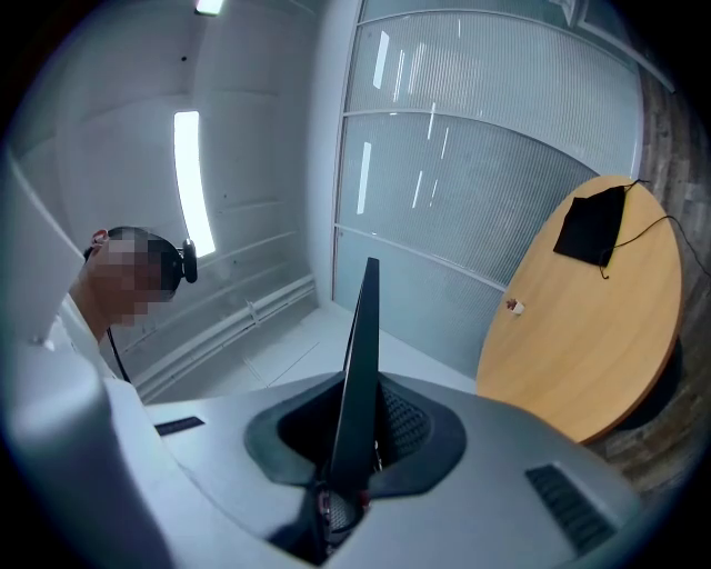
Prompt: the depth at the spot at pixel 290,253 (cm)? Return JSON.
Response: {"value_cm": 260.9}

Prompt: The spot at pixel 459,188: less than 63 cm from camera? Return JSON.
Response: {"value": false}

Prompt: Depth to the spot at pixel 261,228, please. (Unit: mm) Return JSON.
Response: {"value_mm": 2293}

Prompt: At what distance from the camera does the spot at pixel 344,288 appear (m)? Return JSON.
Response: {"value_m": 2.251}

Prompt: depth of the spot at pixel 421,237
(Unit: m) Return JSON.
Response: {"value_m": 1.376}

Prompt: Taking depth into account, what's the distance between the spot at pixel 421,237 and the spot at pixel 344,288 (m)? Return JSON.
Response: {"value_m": 1.219}

